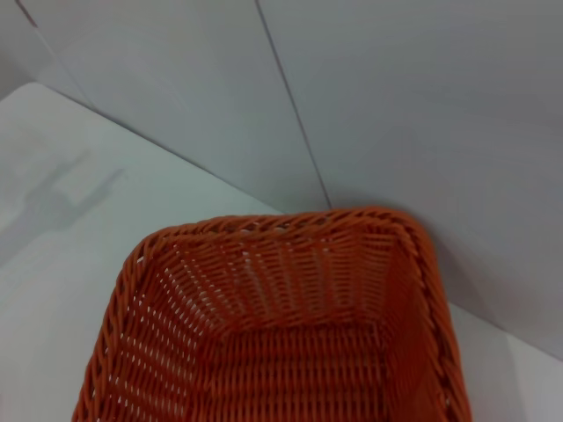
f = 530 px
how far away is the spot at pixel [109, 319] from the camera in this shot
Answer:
~35.5 cm
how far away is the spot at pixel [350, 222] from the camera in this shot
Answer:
~34.6 cm
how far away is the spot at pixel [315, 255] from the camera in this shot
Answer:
~37.3 cm
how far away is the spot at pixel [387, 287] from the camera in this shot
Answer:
~37.9 cm
